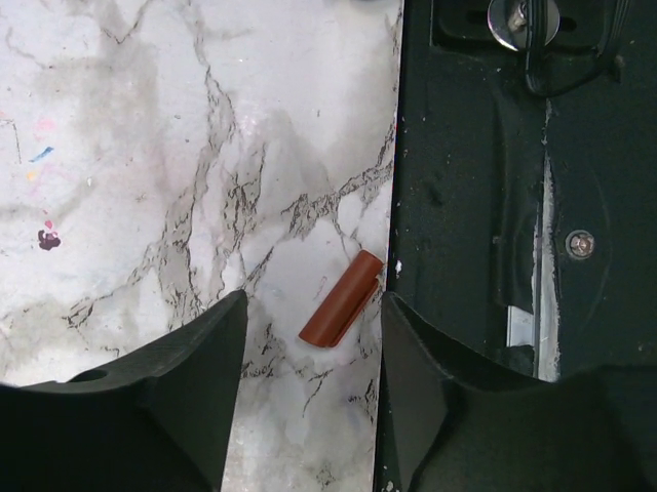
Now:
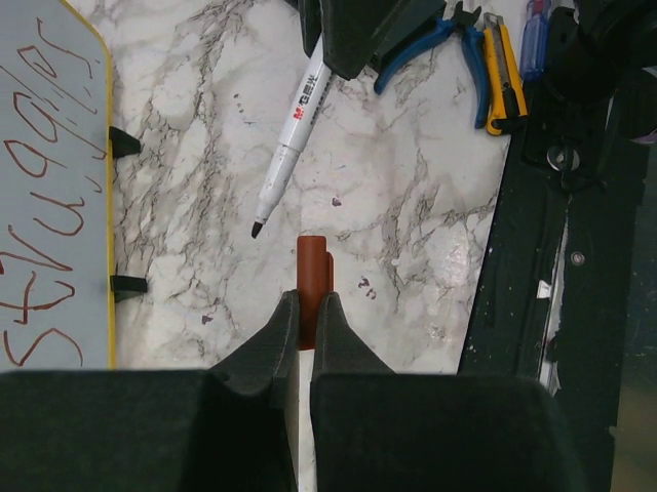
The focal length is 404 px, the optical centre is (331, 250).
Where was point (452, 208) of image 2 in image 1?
[301, 192]
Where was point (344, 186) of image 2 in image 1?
[58, 197]
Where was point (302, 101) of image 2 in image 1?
moved
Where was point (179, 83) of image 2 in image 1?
out of view
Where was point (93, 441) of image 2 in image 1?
on the gripper
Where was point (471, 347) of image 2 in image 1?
[390, 490]
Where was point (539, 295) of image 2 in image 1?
[511, 343]
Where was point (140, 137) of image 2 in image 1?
out of view
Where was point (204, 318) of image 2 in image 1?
out of view
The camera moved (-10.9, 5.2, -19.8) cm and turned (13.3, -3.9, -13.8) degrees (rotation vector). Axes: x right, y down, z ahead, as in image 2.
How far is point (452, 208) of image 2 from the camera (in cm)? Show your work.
Match in image 1: (301, 192)
Lens distortion: small
Without the rotation = (301, 192) rotated by (-13.3, 3.9, 13.8) degrees = (332, 283)
Parallax in x = 332 - 452 = -120 px
Pixels from centre = 332 - 331 = 1 px
Depth = (focal length × move right - pixels from centre × move ahead) / parallax = (404 × (-10.9) - 1 × (-19.8)) / (-120) = (-4403.6 - (-19.8)) / (-120) = -4383.8 / (-120) = 36.5 cm
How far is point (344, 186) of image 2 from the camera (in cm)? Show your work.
Match in image 1: (58, 197)
Lens distortion: small
Without the rotation = (58, 197) rotated by (-13.3, 3.9, 13.8) degrees = (109, 234)
Parallax in x = 109 - 344 = -235 px
Pixels from centre = 109 - 331 = -222 px
Depth = (focal length × move right - pixels from centre × move ahead) / parallax = (404 × (-10.9) - (-222) × (-19.8)) / (-235) = (-4403.6 - 4395.6) / (-235) = -8799.2 / (-235) = 37.4 cm
